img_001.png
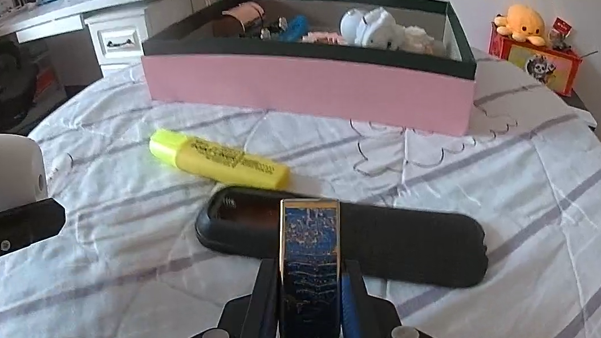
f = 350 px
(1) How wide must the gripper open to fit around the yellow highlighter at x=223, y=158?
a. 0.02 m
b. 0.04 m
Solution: a
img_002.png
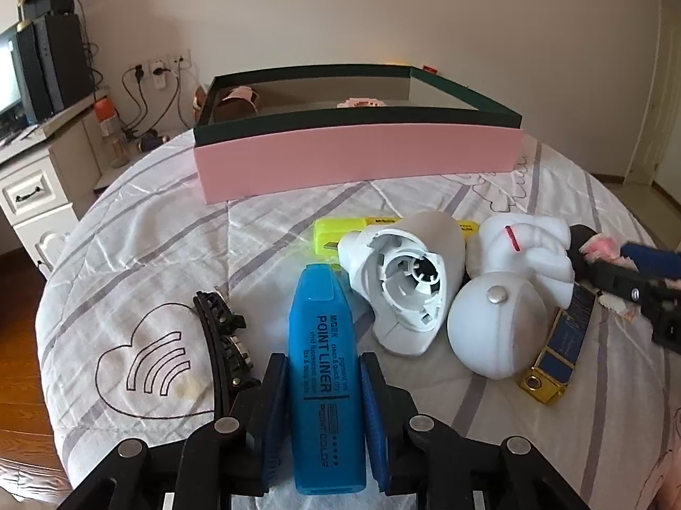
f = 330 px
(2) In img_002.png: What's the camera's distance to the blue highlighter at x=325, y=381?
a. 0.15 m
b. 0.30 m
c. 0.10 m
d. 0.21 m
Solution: c
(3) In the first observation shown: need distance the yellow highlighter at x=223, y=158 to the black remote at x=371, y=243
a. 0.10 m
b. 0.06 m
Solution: a
